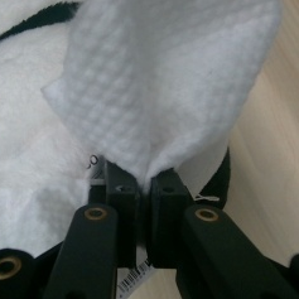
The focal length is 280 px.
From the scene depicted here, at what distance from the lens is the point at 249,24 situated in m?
0.084

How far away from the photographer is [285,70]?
0.781 feet

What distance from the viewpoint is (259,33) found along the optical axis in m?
0.085

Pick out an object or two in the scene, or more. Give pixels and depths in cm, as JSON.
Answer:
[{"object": "white wipe", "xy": [168, 80], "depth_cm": 8.6}]

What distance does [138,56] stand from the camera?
0.077m

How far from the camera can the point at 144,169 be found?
8.9 centimetres

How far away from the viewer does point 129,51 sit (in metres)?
0.074

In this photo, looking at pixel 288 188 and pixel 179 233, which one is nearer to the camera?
pixel 179 233

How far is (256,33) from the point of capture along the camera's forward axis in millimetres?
85

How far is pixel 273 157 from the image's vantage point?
0.711 feet

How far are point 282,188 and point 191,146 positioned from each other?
0.146 metres

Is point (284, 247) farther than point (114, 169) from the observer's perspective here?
Yes

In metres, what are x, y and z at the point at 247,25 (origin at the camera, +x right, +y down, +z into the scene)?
(0.028, -0.036, 0.084)

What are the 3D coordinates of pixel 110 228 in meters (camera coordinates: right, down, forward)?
(-0.009, 0.019, 0.064)

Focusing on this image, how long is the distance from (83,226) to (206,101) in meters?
0.052

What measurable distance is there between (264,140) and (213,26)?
15.5 cm

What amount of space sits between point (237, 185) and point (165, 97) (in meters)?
0.144

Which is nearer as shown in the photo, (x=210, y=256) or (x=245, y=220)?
(x=210, y=256)
